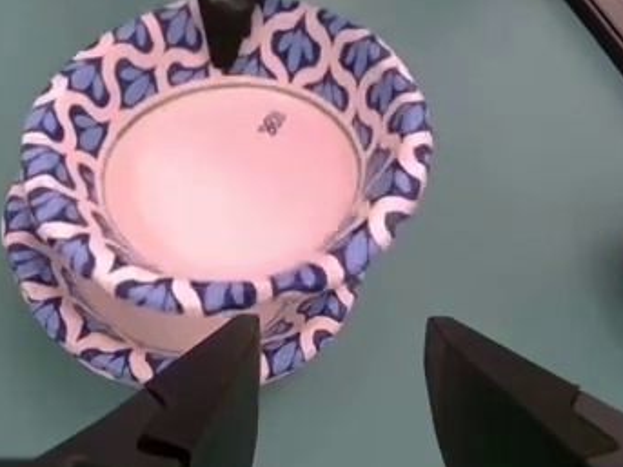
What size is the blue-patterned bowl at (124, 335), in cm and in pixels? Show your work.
Physical span ≈ 21.2 cm
Edge pixels: (93, 368), (315, 8)
Apparent span = √((315 - 93)² + (368 - 8)²) = 423 px
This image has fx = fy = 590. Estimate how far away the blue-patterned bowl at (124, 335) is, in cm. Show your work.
Distance from the camera = focal length · physical span / apparent span = 590 · 21.2 / 423 = 29.6 cm
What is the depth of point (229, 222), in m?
0.294
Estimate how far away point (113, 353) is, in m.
0.258
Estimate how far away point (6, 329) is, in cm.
29.5
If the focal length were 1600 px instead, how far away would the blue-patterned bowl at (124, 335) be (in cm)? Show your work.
Distance from the camera = focal length · physical span / apparent span = 1600 · 21.2 / 423 = 80.2 cm
